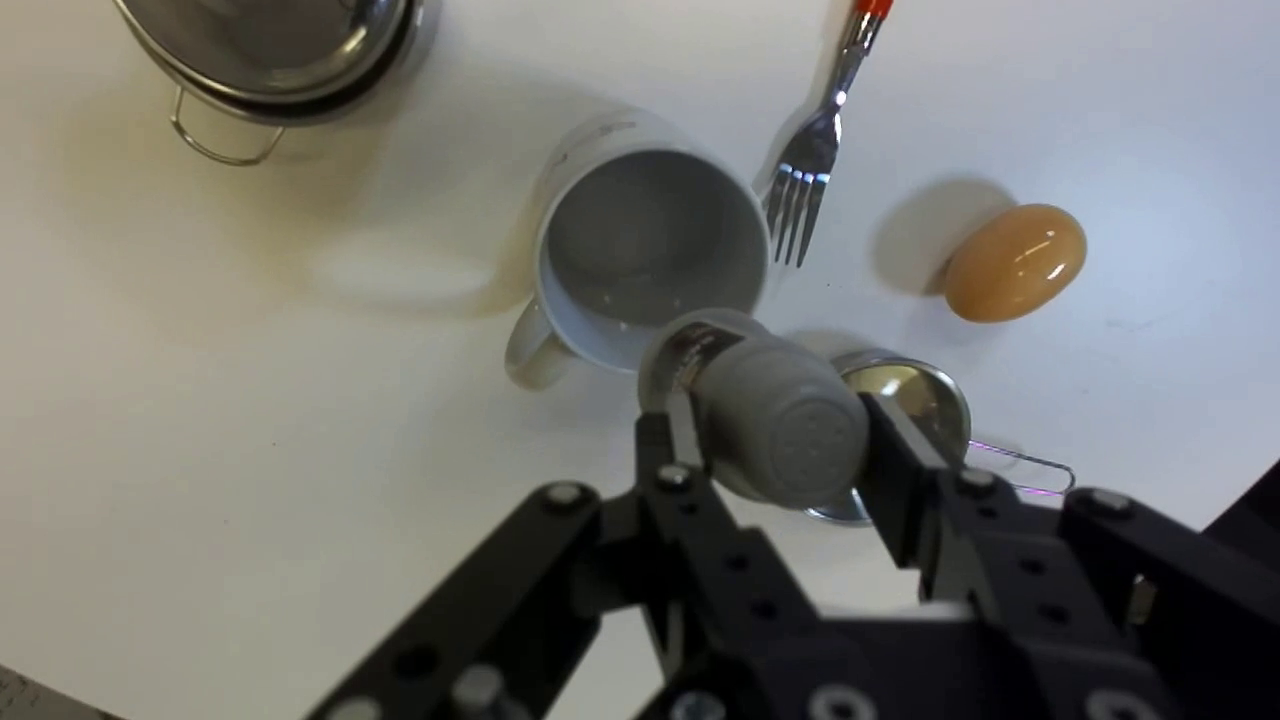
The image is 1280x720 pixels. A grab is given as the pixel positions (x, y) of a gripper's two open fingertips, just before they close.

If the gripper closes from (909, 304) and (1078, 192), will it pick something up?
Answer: Yes

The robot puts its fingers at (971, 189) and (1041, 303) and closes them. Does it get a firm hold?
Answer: Yes

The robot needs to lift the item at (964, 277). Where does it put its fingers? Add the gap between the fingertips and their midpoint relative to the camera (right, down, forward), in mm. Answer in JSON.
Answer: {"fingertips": [[940, 203], [1041, 316]], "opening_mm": 83, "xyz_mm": [165, -48, 348]}

